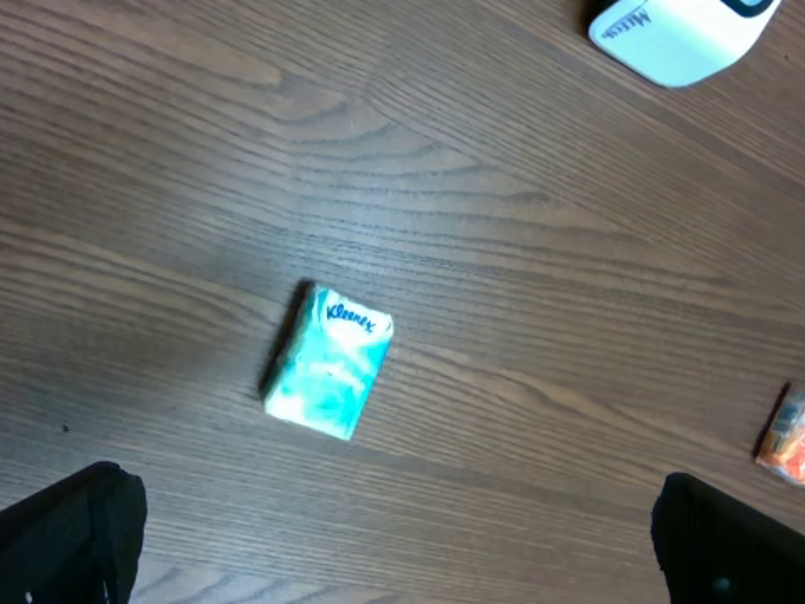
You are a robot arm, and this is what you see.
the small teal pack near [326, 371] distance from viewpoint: 29.6 centimeters
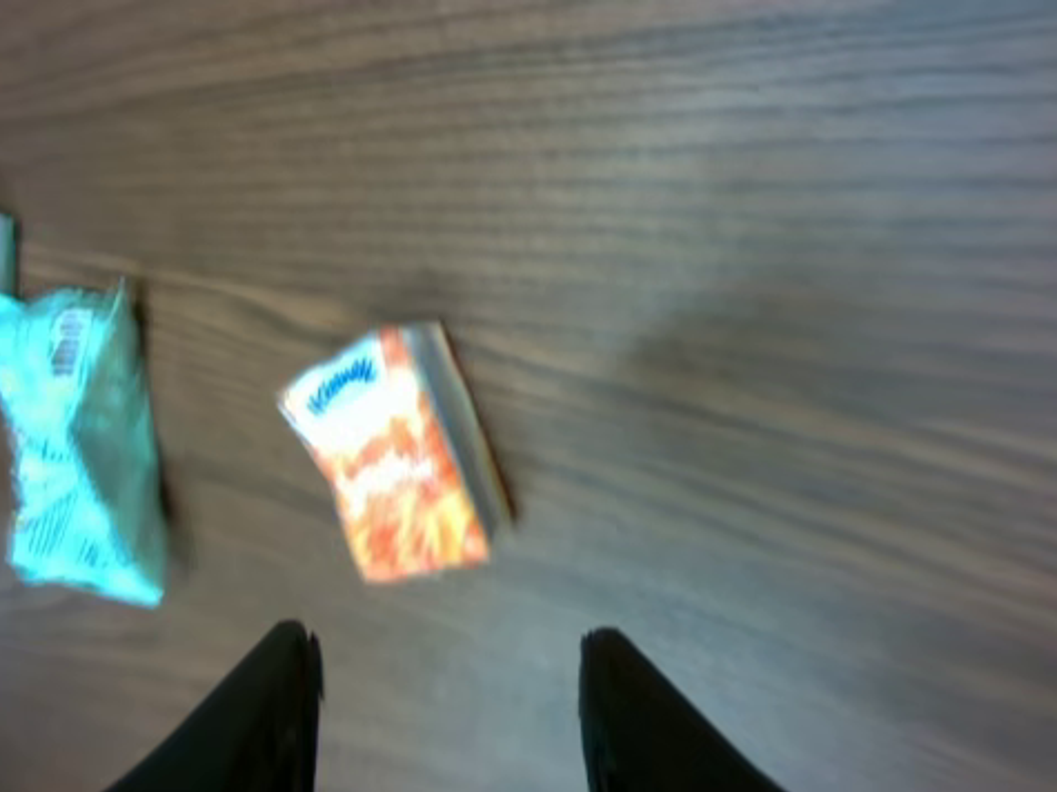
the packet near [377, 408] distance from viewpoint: 21.7 centimeters
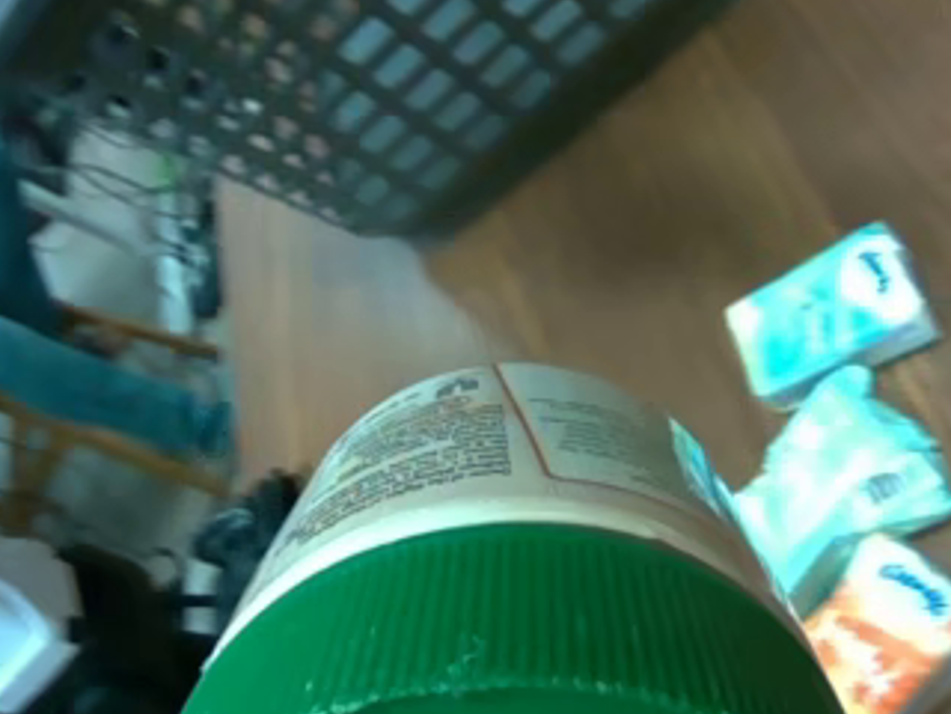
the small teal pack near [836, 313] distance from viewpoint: 39.2 centimeters
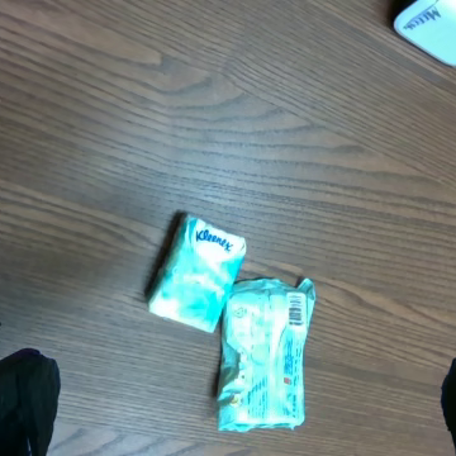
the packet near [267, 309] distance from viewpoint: 32.2 centimeters
